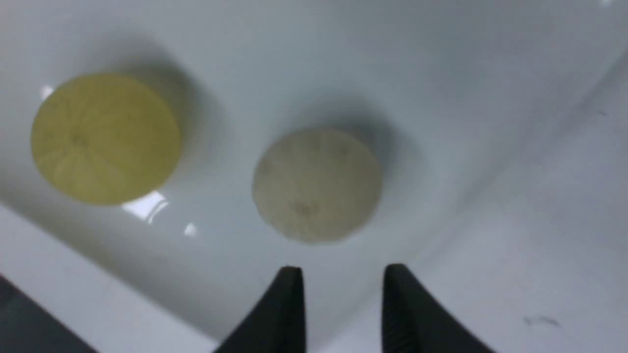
[request] Before the grasp: does the beige bun at (x=317, y=184) fit within a 4 cm grip aperture? Write 1 for yes and 0 for no.
[reply] 0
[request] Next, the distance between the yellow bun at (x=106, y=136) and the beige bun at (x=317, y=184). Reply in plain English.
[reply] The distance from the yellow bun at (x=106, y=136) to the beige bun at (x=317, y=184) is 9.1 cm.
[request] What's the distance from my viewpoint to the yellow bun at (x=106, y=136)? Reply in plain English.
[reply] The camera is separated from the yellow bun at (x=106, y=136) by 18.9 cm.
